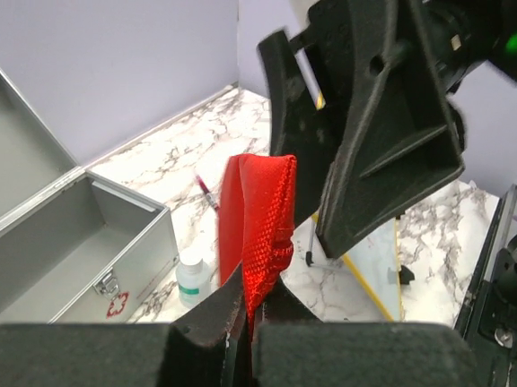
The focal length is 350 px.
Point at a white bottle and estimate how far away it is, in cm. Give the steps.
Position in the image: (193, 272)
Opposite edges: (176, 278), (210, 278)
Size in the image = 210 - 176 = 34 px
Actual size ≈ 4.5 cm
Depth = focal length × actual size / size in the image = 350 × 4.5 / 34 = 46.3 cm
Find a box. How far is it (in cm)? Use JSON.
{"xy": [79, 246], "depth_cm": 56.1}
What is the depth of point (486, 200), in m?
0.734
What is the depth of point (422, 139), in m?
0.158
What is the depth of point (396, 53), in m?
0.146
